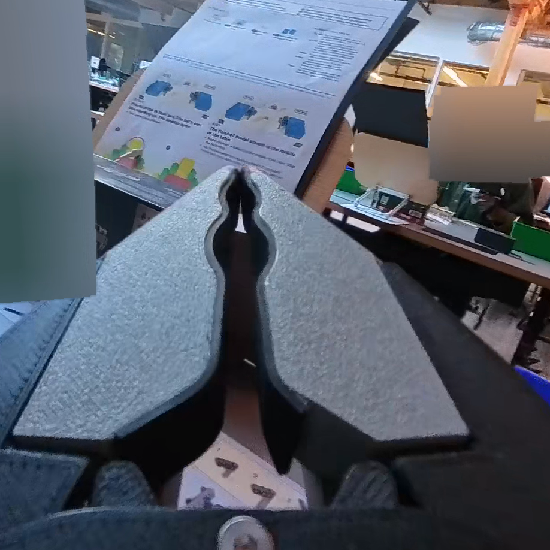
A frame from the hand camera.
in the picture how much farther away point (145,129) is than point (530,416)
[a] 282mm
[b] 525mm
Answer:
[b]
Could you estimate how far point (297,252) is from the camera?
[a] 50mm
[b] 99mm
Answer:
[b]
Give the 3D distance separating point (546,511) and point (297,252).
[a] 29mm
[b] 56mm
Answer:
[b]
